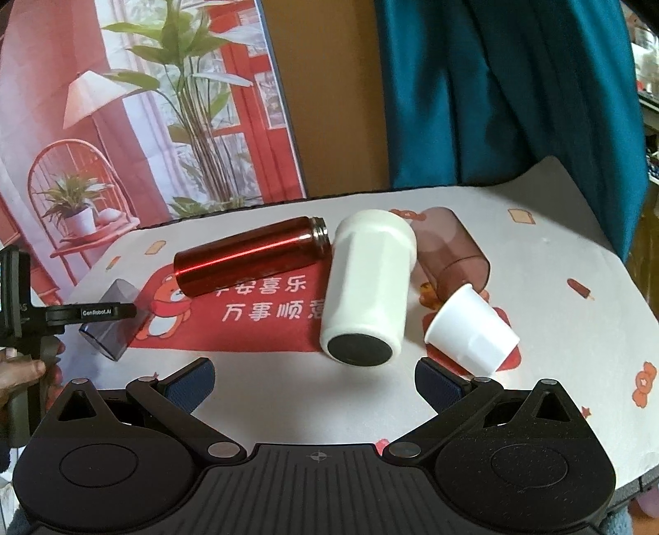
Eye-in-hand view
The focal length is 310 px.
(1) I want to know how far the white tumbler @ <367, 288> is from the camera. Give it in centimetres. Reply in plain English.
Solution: The white tumbler @ <367, 288> sits 24.7 cm from the camera.
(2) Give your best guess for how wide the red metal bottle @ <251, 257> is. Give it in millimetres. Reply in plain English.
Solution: Side to side, the width of the red metal bottle @ <251, 257> is about 62 mm.
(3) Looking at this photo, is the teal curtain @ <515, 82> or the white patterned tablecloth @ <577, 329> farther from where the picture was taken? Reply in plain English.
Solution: In this photo, of the teal curtain @ <515, 82> and the white patterned tablecloth @ <577, 329>, the more distant one is the teal curtain.
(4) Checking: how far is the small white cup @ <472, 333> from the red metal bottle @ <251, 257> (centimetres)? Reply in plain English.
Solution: In the real scene, the small white cup @ <472, 333> and the red metal bottle @ <251, 257> are separated by 26.3 cm, point to point.
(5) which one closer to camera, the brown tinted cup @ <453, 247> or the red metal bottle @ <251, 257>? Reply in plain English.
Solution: Between the brown tinted cup @ <453, 247> and the red metal bottle @ <251, 257>, the one that comes first in depth is the brown tinted cup.
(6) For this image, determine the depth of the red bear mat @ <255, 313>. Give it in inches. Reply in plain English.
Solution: The distance between the lens and the red bear mat @ <255, 313> is 13.9 in.
